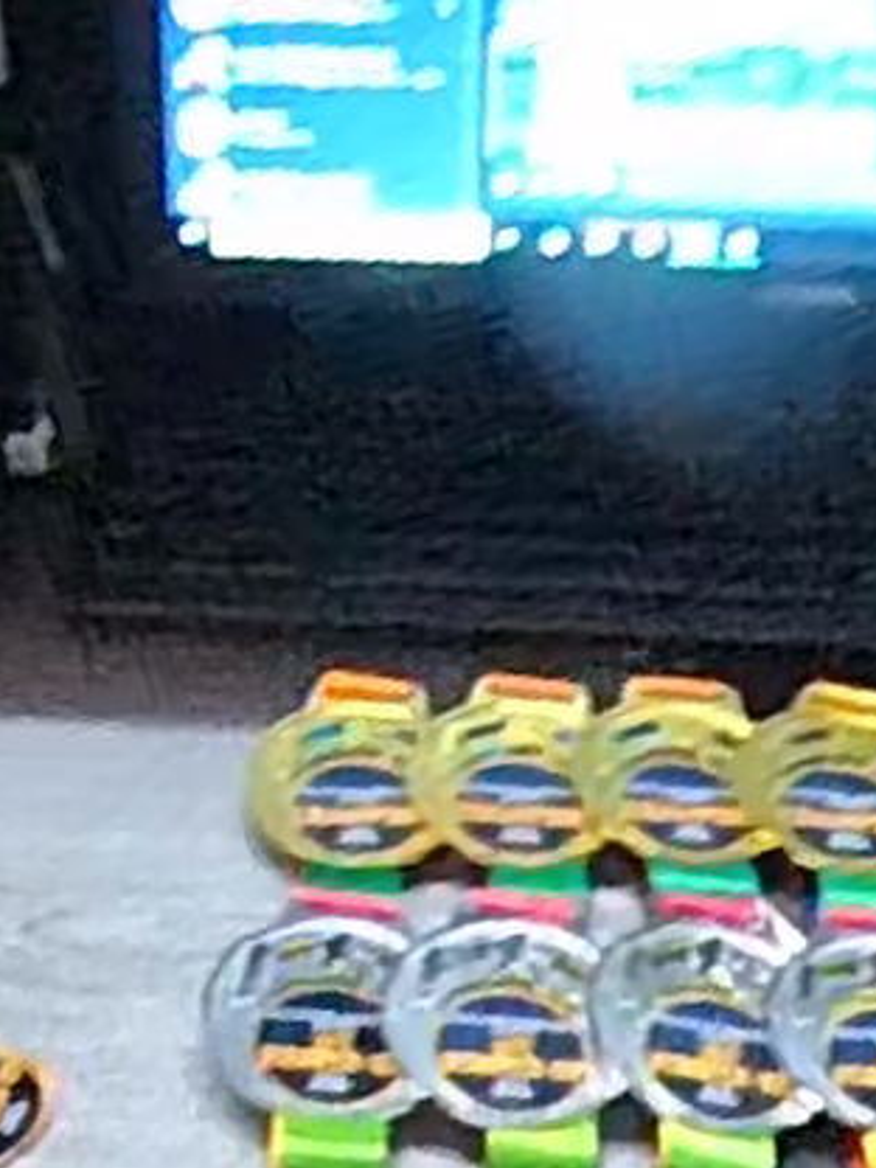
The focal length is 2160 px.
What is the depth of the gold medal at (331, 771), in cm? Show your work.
Opposite edges: (342, 669), (342, 874)
Actual size: about 5.8 cm
Size in the image = 874 - 669 = 205 px
Depth = focal length * actual size / size in the image = 2160 * 5.8 / 205 = 61.1 cm
